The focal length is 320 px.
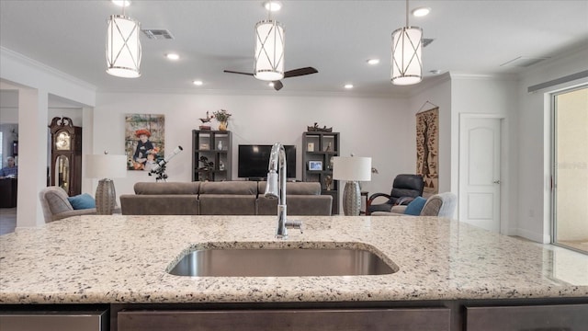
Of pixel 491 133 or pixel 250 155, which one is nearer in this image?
pixel 491 133

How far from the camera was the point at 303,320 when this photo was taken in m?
0.74

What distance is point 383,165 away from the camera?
258 inches

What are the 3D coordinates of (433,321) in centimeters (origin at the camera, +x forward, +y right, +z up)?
(76, 33, -37)

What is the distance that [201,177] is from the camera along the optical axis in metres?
6.24

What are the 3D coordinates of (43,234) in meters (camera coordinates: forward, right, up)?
(1.27, -1.00, -0.28)

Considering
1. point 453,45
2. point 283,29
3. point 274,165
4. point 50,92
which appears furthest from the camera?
point 50,92

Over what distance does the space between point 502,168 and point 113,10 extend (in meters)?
5.66

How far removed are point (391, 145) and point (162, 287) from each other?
6.31 meters

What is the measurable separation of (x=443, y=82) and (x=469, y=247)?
4.73m

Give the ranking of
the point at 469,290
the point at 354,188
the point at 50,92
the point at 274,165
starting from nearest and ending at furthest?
the point at 469,290, the point at 274,165, the point at 354,188, the point at 50,92

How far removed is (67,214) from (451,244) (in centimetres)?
367

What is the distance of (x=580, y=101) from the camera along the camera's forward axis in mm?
4371

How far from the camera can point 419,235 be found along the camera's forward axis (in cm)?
135

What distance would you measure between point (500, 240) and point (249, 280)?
3.45 ft

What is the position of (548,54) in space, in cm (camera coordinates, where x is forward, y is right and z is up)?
(412, 330, 143)

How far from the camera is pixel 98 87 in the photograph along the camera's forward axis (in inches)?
242

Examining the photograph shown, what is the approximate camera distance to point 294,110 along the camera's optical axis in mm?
6426

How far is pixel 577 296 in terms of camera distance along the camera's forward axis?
788 millimetres

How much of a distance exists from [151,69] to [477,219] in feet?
18.7

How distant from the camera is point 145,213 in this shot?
10.7ft

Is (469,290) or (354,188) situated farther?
(354,188)
